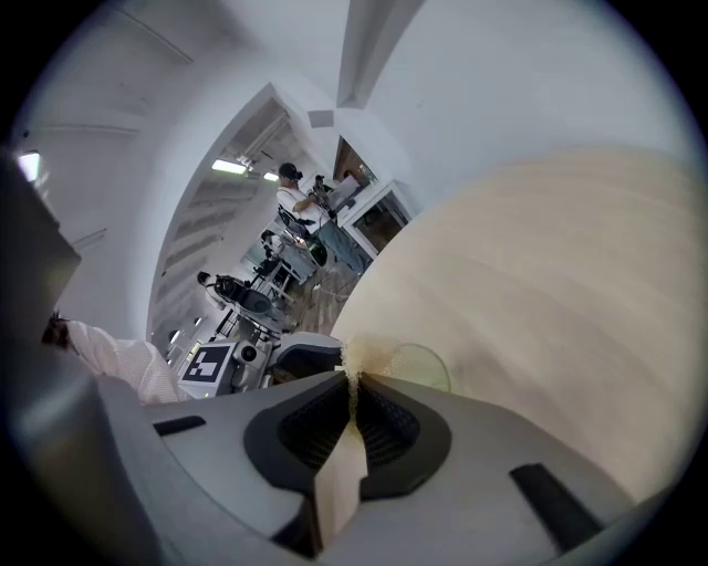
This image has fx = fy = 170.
Need depth of the surface at 355,404 from the camera. Use m. A rough figure will do.
Answer: Roughly 0.1 m from the viewpoint.
Say the depth of the surface at 266,188. Use m. A rough figure will do.
Answer: It's 3.9 m away.
How far are the surface at 395,210 and the surface at 355,404 from each other in m? A rough figure will do.
Answer: Around 1.9 m.
